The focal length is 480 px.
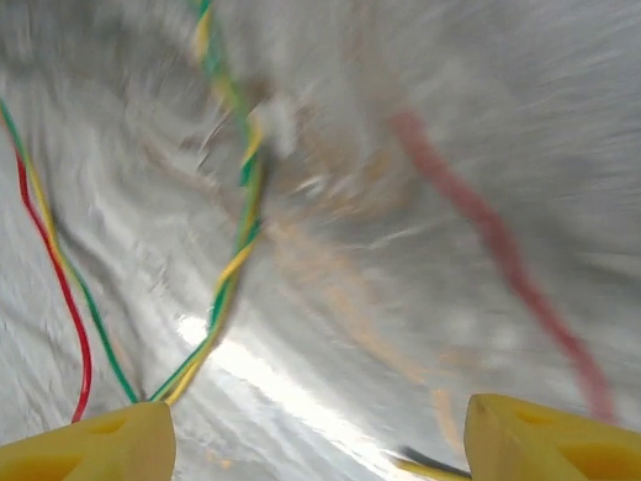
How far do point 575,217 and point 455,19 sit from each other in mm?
69

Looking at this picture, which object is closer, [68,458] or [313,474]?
[68,458]

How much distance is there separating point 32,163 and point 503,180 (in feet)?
0.636

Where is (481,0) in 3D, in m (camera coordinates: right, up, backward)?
(0.048, 0.072, -0.144)

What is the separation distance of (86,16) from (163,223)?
94mm

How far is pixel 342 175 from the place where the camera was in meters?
0.161

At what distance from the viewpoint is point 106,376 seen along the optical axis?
0.651ft

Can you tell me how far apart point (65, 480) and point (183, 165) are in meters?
0.135

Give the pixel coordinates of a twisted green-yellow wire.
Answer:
[232,263]

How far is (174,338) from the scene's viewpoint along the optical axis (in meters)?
0.186

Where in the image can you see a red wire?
(68, 296)

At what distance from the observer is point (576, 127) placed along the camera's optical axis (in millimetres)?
136

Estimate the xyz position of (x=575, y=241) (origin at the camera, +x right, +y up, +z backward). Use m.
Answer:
(0.072, 0.000, -0.137)

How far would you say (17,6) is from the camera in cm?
20.9

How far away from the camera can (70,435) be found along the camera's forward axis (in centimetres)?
7.5

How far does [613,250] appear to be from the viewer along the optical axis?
0.440 feet

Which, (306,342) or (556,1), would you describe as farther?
(306,342)

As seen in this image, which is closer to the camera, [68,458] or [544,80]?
[68,458]

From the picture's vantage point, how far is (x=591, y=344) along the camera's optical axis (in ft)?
0.449
